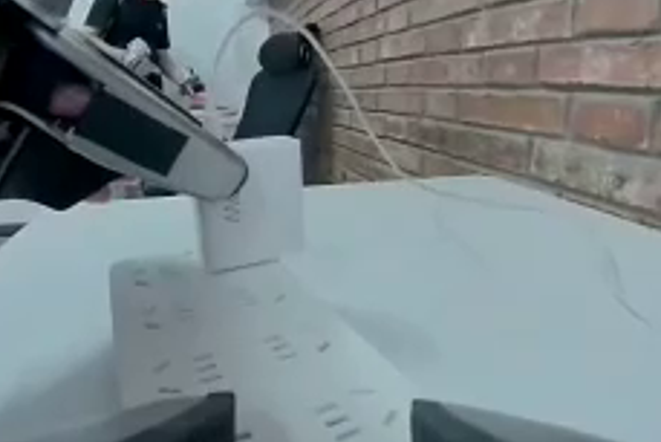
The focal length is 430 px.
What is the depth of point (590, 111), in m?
0.429
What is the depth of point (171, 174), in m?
0.176
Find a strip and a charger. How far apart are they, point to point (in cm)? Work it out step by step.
Strip: at (266, 420), depth ≈ 13.2 cm
Charger: at (246, 212), depth ≈ 21.9 cm
Gap across the image ≈ 6.6 cm
Depth gap = 21.9 − 13.2 = 8.7 cm
Distance = √(gap across the image² + depth gap²) = √(6.6² + 8.7²) = 10.9 cm
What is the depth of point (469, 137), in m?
0.673
